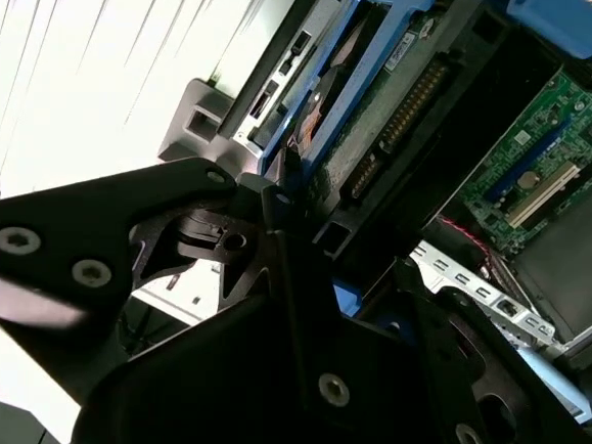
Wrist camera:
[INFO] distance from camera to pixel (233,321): 78 mm
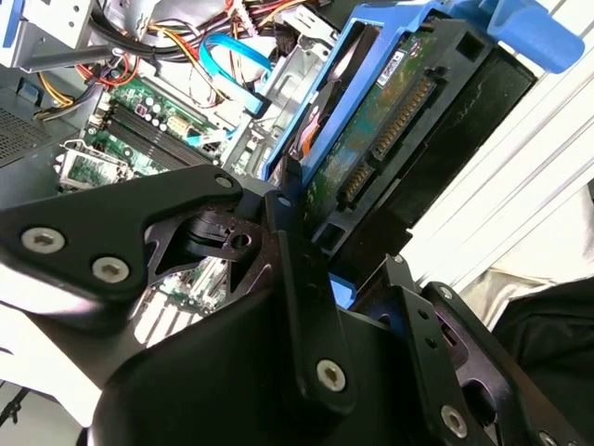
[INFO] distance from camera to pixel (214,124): 405 mm
